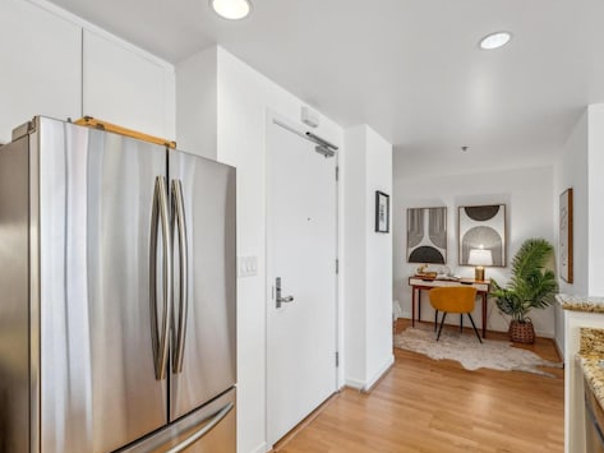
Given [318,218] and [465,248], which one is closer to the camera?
[318,218]

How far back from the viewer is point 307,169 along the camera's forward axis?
2517 millimetres

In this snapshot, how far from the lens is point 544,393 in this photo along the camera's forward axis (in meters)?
2.85

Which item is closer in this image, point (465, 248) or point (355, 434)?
point (355, 434)

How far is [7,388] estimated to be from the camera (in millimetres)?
988

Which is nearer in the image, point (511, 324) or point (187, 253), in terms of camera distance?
point (187, 253)

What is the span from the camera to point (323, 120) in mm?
2776

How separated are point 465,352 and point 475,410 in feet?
4.73

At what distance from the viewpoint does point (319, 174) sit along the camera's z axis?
2.69 m

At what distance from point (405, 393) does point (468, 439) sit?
27.6 inches

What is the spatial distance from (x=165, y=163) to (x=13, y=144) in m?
0.43

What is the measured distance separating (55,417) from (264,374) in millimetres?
1238

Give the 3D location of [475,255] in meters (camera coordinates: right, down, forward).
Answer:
(2.54, 0.44, 4.92)

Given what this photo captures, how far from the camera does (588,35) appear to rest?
5.61 feet

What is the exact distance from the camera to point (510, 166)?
4.68 metres

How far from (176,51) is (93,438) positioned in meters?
1.78

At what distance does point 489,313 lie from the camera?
486 centimetres

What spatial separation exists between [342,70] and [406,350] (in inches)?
129

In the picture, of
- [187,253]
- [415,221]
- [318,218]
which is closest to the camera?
[187,253]

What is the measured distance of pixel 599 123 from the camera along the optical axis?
99.2 inches

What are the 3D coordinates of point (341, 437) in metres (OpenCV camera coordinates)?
(0.27, 1.43, 2.20)

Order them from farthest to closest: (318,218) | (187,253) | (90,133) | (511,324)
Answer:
(511,324), (318,218), (187,253), (90,133)

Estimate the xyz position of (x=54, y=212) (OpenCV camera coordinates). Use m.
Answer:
(-0.69, -0.04, 0.92)
